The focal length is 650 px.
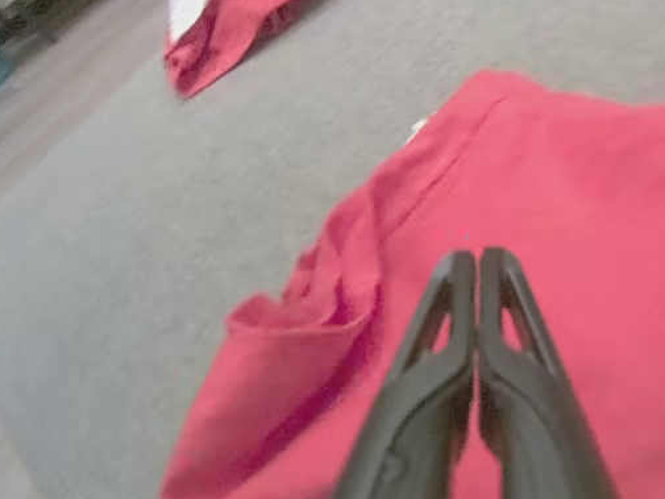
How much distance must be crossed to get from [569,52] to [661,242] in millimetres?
129

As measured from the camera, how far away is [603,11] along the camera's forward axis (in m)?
0.238

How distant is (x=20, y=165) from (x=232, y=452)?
5.050ft

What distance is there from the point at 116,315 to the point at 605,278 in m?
0.231

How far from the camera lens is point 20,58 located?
6.929 feet

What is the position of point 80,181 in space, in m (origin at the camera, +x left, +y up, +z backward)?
(0.143, 0.041, -0.412)

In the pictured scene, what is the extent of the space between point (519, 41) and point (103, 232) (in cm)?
22.8

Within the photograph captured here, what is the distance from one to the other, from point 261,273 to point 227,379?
10.1cm

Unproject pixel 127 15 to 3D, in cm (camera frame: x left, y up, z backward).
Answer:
(55.8, 65.0, -190.3)

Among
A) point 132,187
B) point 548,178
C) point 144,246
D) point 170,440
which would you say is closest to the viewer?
point 548,178

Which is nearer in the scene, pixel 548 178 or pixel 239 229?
pixel 548 178

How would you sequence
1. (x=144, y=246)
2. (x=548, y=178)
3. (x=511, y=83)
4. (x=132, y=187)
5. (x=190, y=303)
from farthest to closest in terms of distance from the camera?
(x=132, y=187) → (x=144, y=246) → (x=190, y=303) → (x=511, y=83) → (x=548, y=178)

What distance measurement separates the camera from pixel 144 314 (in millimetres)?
296

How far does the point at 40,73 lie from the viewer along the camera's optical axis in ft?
6.314

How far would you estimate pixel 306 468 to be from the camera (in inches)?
5.96

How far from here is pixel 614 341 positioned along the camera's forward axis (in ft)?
0.417

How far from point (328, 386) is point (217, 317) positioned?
0.109 m

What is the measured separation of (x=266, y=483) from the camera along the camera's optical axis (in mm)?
154

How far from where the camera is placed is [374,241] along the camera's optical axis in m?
0.180

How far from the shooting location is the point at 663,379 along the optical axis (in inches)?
4.61

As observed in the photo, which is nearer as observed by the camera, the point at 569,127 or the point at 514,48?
the point at 569,127

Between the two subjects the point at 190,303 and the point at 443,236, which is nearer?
the point at 443,236

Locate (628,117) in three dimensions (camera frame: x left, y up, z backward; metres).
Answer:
(-0.074, 0.033, -0.152)
